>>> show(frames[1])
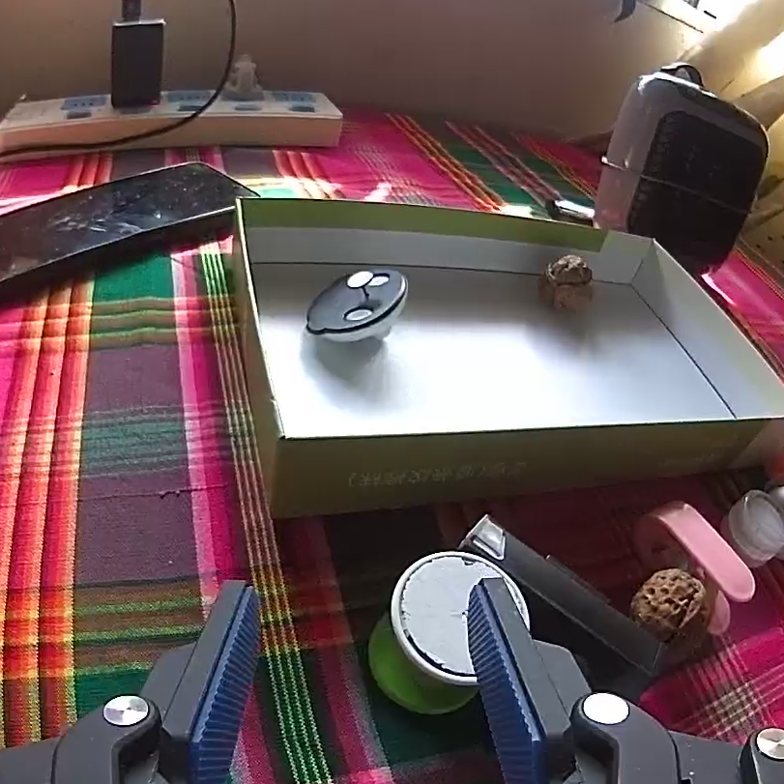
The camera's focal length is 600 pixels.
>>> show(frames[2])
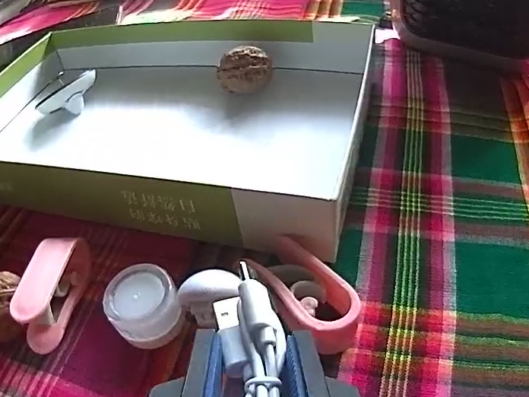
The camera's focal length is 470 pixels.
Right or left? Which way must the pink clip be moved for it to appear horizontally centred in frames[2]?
Right.
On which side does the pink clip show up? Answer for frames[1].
Right.
